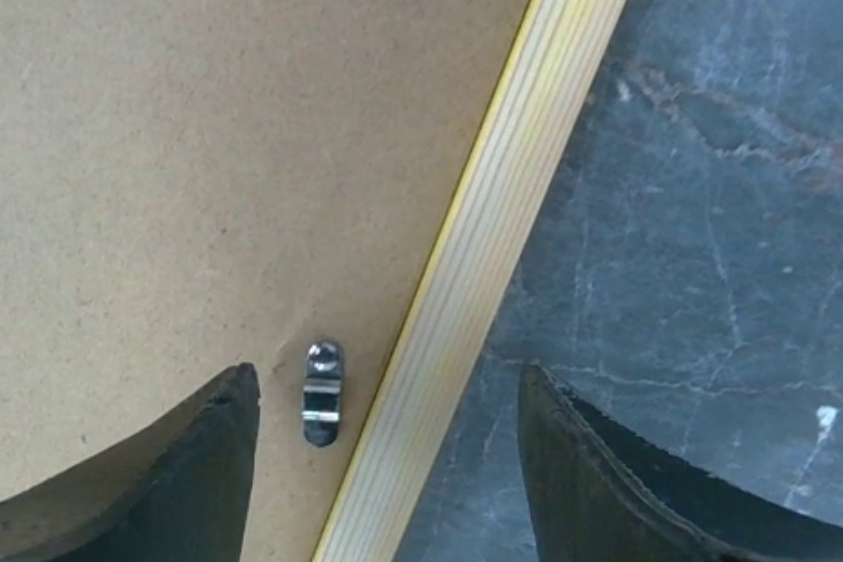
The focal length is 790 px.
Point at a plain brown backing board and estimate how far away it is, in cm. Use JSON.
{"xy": [57, 97], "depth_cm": 15.2}
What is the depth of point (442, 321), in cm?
15.7
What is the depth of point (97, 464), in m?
0.10
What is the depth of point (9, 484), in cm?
17.2
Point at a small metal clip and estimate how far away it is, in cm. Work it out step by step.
Position in the image: (324, 359)
Edges: (319, 446), (324, 341)
Apparent size = √((324 − 319)² + (446 − 341)²) = 105 px
Physical size ≈ 2.3 cm
Depth = focal length × physical size ÷ apparent size = 790 × 2.3 ÷ 105 = 17.3 cm
